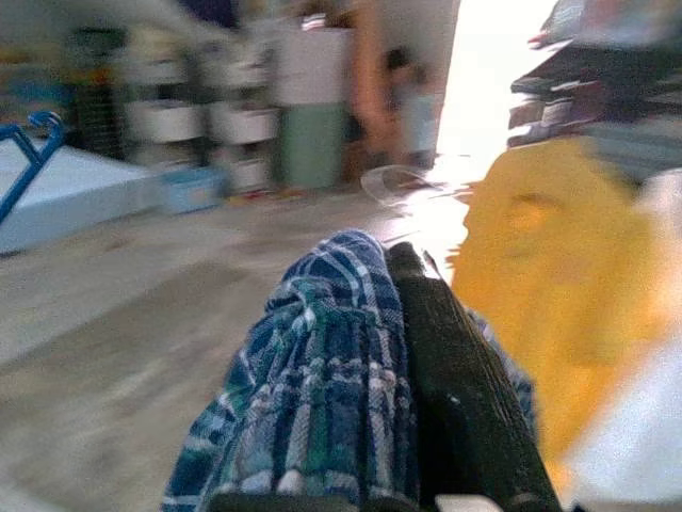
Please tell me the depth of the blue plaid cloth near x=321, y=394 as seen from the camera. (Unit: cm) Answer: 5.9 cm
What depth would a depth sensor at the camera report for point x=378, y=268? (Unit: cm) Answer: 7.6 cm
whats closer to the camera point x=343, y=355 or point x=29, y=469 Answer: Point x=343, y=355
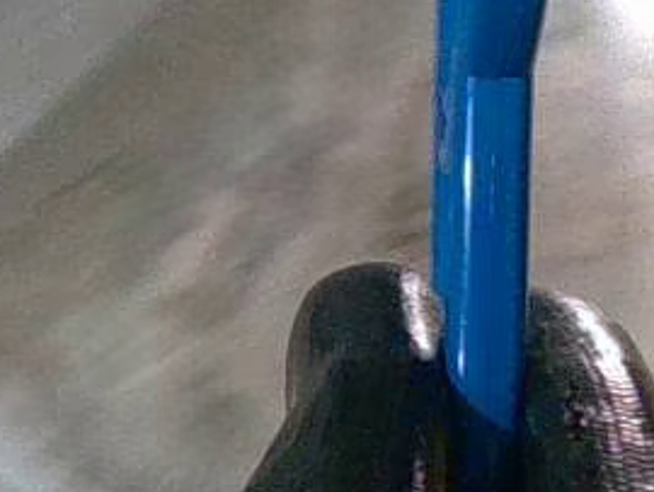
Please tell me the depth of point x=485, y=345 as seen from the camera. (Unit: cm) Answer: 7.6 cm
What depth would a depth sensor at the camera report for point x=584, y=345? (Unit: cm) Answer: 7.3 cm
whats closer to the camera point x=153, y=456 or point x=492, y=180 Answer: Point x=492, y=180
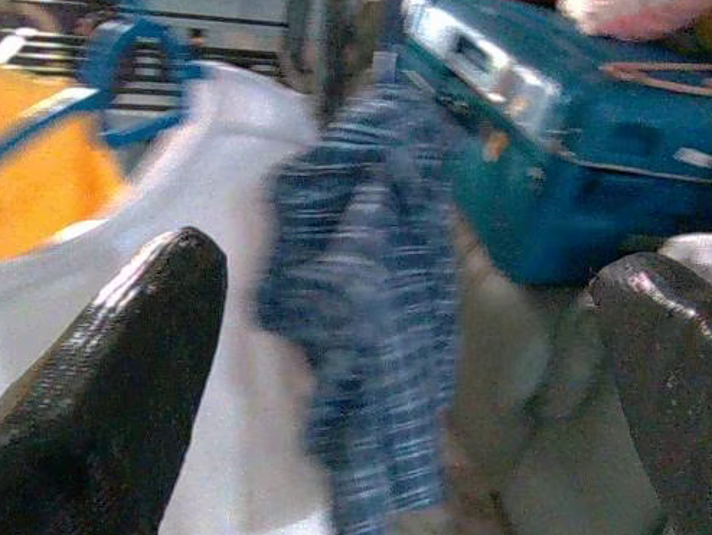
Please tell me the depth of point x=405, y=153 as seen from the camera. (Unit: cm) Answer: 33.8 cm
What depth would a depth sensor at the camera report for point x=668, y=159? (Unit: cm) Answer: 67.8 cm
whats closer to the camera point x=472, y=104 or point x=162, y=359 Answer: Point x=162, y=359
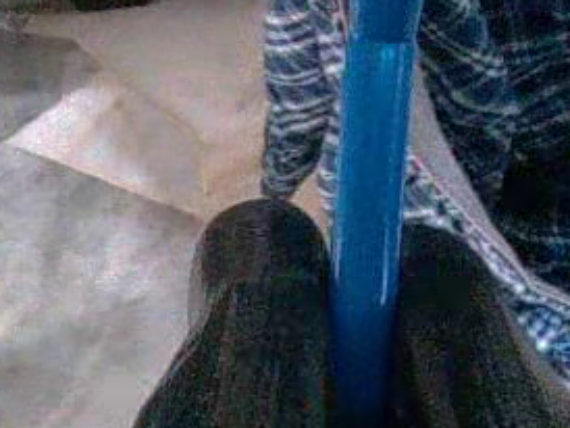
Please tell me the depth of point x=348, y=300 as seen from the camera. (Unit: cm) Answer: 7.6 cm
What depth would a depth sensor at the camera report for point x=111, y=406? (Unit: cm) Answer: 86.8 cm
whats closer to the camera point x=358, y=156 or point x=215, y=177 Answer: Point x=358, y=156
